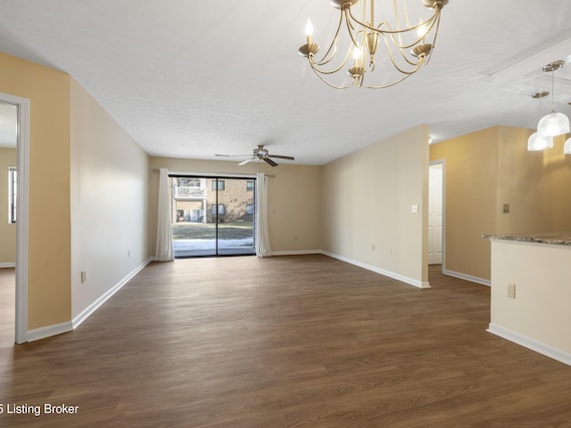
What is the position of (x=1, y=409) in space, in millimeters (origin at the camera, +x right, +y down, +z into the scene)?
(-1663, 1147, 1544)

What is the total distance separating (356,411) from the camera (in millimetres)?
1510

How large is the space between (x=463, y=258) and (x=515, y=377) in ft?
10.5

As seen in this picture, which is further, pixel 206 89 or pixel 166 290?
pixel 166 290

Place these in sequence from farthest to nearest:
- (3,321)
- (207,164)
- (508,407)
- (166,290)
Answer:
(207,164) → (166,290) → (3,321) → (508,407)

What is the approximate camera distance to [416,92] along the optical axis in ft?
9.41

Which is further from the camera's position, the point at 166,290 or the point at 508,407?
the point at 166,290

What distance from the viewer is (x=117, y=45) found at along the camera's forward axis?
2058mm

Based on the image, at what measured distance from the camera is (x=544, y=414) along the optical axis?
148 centimetres

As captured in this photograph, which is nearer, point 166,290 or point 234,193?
point 166,290

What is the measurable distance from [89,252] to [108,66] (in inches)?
77.2

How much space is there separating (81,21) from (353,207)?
5.25m

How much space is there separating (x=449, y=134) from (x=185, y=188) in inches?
244

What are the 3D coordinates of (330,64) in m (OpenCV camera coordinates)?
(0.41, -1.35, 2.35)

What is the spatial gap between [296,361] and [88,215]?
8.90 feet

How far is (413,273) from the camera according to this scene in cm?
416

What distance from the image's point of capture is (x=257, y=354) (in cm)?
213

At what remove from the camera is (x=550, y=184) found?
14.5ft

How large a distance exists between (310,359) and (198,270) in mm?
3785

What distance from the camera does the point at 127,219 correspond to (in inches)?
175

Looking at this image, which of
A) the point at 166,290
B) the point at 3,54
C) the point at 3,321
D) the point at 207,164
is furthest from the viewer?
the point at 207,164

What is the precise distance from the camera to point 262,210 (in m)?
6.91

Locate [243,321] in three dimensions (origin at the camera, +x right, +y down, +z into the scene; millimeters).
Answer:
(-449, 1145, 2784)
